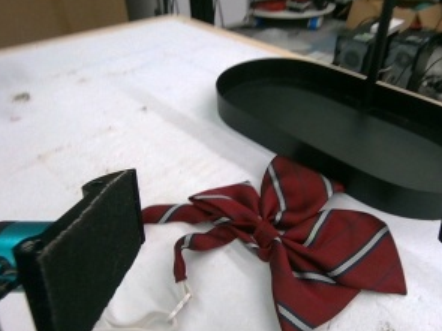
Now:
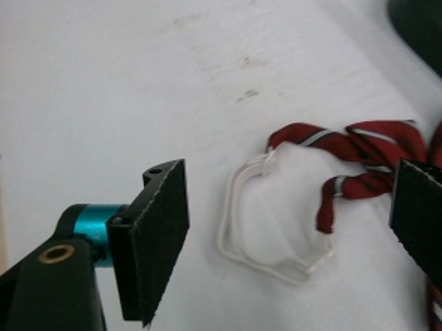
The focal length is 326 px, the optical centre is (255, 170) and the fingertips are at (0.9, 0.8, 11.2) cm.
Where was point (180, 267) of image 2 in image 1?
out of view
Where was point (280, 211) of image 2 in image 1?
[147, 280]
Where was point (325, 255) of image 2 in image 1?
[184, 298]
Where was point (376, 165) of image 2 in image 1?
[218, 218]
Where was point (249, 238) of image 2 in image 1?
[118, 311]
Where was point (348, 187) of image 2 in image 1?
[197, 241]
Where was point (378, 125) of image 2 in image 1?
[217, 189]
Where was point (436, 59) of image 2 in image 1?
[256, 135]
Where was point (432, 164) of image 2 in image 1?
[262, 206]
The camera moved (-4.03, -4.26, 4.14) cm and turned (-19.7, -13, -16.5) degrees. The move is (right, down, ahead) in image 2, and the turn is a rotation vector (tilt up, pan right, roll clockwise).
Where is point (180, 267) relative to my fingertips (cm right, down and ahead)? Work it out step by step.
Same point in image 1: out of view, so can't triangulate
Depth ≈ 16.6 cm
Right of the camera = (x - centre x) · depth / focal length = (180 - 255) · 16.6 / 326 = -3.8 cm
Down from the camera = (y - centre y) · depth / focal length = (267 - 170) · 16.6 / 326 = 4.9 cm
From the fingertips = (right, down, depth) - fingertips = (-3.8, 4.9, 16.6) - (0.9, 0.8, 11.2) = (-4.7, 4.1, 5.4) cm
Would closing now pinch that exact spot? no
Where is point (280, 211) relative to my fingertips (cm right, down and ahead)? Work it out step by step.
Same point in image 1: (147, 280)
Lens distortion: small
Corrected for the turn = (147, 280) rotated by (19.7, 13, 16.5) degrees = (218, 141)
Disparity in y = 141 - 211 = -70 px
Pixels from centre = 141 - 170 = -29 px
Depth = (focal length · move down - pixels from centre · move ahead) / disparity = (326 · (-4.26) - (-29) · 4.14) / (-70) = (-1388.76 - (-120.06)) / (-70) = -1268.7 / (-70) = 18.1 cm
Right of the camera = (x - centre x) · depth / focal length = (280 - 255) · 18.1 / 326 = 1.4 cm
Down from the camera = (y - centre y) · depth / focal length = (211 - 170) · 18.1 / 326 = 2.3 cm
From the fingertips = (right, down, depth) - fingertips = (1.4, 2.3, 18.1) - (0.9, 0.8, 11.2) = (0.5, 1.5, 6.9) cm
Would closing now pinch that exact spot? no
